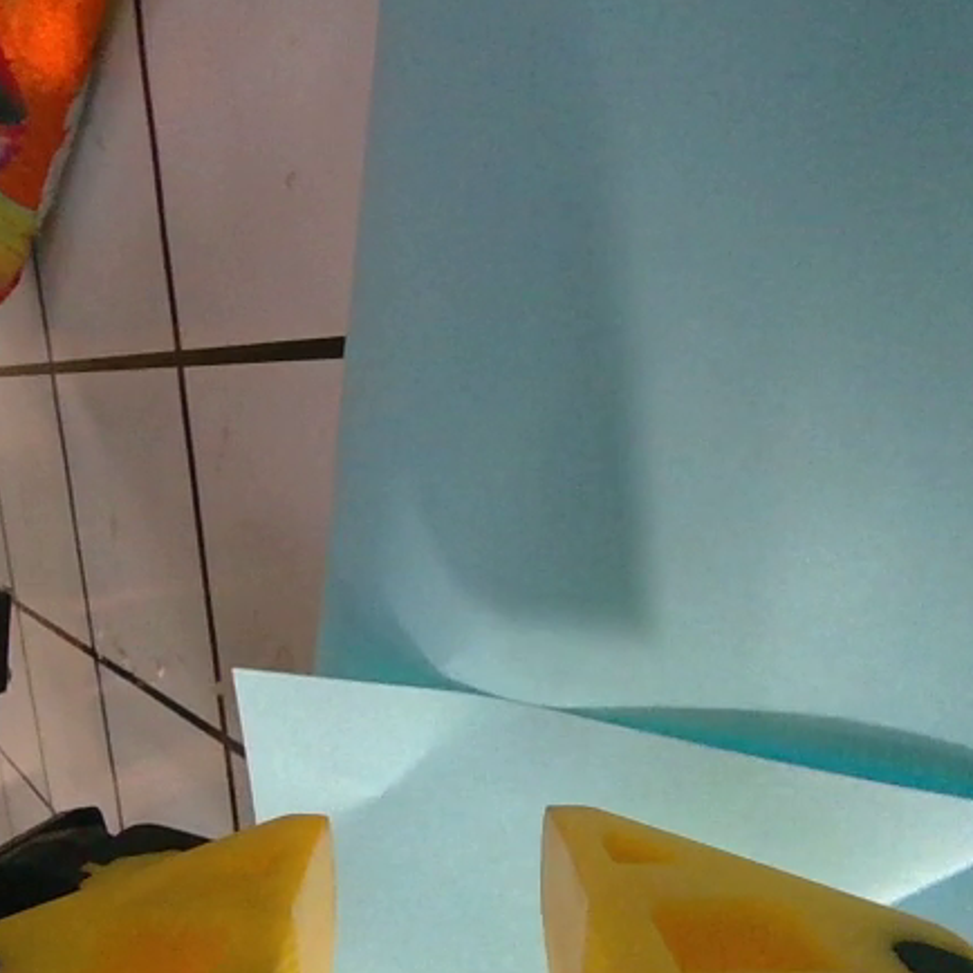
(1) Going by the photo, to move the packet at (1, 117) to where the paper at (707, 319) is, would you go right or left?
Solution: right
(2) Relative to where the paper at (707, 319) is, is the packet at (1, 117) farther from the lens or closer to it?
Solution: farther
(3) Relative to the photo, should the paper at (707, 319) be pushed down or up so it arrives at the packet at (1, 117)?
Solution: up
